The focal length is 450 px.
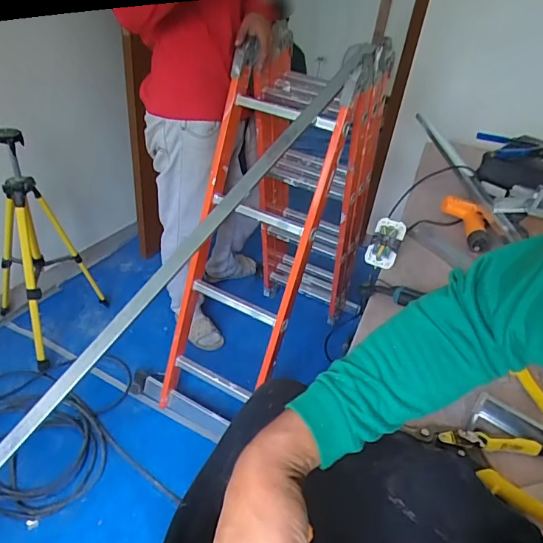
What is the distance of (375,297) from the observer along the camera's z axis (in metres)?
0.900

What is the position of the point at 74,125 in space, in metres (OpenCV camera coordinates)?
(-0.664, -0.490, 1.502)

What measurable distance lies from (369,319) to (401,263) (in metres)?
0.190

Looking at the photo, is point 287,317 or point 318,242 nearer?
point 287,317

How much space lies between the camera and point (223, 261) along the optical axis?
6.032ft

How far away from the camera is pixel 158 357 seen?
1702mm

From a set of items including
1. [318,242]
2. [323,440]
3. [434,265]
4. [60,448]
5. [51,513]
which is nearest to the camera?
[323,440]

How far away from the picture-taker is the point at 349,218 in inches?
52.62

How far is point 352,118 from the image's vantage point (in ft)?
3.315

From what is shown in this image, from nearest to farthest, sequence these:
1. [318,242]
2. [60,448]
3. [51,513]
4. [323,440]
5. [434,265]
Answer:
[323,440], [434,265], [51,513], [60,448], [318,242]

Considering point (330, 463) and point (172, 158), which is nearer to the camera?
point (330, 463)

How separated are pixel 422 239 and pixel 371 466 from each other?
28.98 inches

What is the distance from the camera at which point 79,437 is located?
52.38 inches

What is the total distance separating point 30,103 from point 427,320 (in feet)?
4.868

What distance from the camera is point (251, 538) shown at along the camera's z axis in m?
0.303

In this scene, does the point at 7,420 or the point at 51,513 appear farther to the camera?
the point at 7,420

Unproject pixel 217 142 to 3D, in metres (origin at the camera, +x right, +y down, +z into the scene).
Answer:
(-0.146, -0.347, 1.205)

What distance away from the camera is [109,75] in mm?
1292

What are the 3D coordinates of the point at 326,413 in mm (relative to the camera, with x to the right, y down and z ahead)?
(44, 113, 356)

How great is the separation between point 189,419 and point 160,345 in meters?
0.399

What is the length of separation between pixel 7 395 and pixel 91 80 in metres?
1.004

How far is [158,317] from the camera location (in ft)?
5.651

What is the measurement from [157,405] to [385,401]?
1.221 meters
